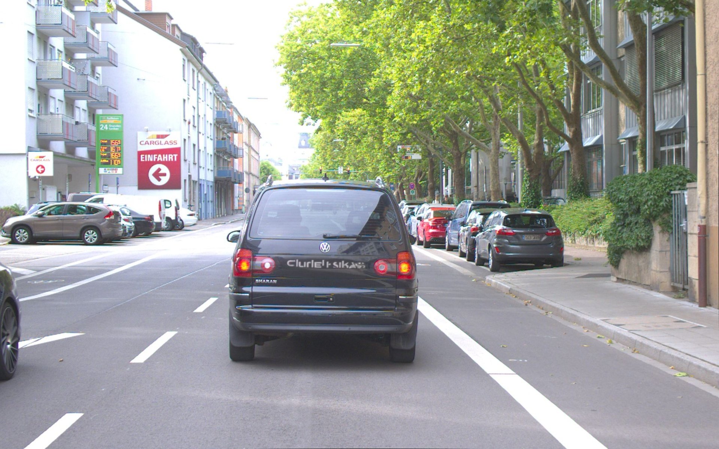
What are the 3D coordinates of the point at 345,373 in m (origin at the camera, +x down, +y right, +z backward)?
(1.35, -0.11, -11.38)

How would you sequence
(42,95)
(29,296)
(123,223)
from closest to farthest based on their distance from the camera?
1. (29,296)
2. (123,223)
3. (42,95)

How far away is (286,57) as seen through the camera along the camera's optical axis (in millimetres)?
64641

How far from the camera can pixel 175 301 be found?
20.0 meters

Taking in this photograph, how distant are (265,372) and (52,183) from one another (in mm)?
62625

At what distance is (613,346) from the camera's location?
14.0 m

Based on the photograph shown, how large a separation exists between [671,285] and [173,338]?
852 cm

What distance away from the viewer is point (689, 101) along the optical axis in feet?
151

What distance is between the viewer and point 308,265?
1094 cm

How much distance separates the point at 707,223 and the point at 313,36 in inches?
1951

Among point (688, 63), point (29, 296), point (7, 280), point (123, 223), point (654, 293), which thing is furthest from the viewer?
point (123, 223)

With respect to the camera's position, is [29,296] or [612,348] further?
[612,348]

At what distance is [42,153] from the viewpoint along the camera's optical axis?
64.3 m

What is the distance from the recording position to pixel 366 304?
428 inches

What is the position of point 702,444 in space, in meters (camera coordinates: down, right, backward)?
(1.42, 2.20, -8.16)

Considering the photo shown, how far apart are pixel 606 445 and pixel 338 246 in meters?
3.58

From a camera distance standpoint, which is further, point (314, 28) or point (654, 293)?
point (314, 28)

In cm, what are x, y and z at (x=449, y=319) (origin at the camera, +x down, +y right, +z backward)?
(133, 125, -1721)

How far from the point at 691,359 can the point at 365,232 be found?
3.41 meters

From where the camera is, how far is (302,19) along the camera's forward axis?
3097 inches

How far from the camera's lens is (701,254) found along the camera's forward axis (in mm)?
17927

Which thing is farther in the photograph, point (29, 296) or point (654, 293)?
point (654, 293)

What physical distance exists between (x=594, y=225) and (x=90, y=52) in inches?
1799
